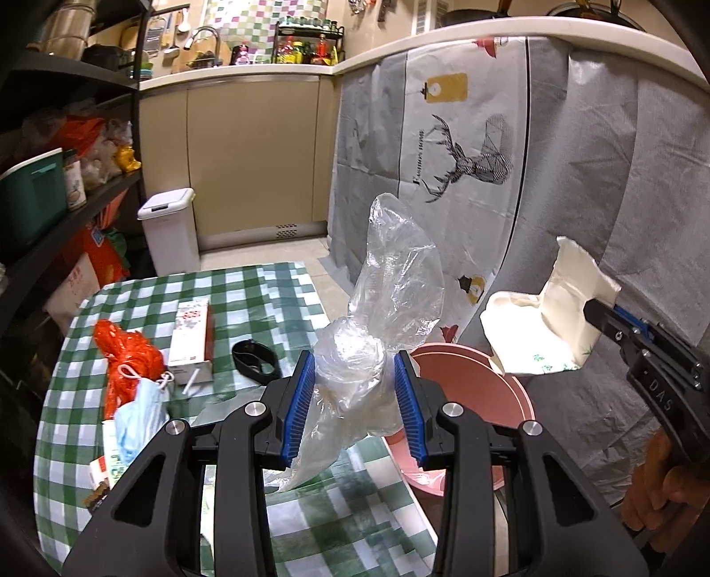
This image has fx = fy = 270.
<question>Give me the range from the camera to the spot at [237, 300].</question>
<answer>0.414 m</answer>
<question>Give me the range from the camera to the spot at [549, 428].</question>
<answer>0.324 m</answer>
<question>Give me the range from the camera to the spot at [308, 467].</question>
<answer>0.115 m</answer>
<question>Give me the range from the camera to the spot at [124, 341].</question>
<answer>0.231 m</answer>
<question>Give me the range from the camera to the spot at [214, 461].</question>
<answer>0.061 m</answer>
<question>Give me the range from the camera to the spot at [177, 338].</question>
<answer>0.282 m</answer>
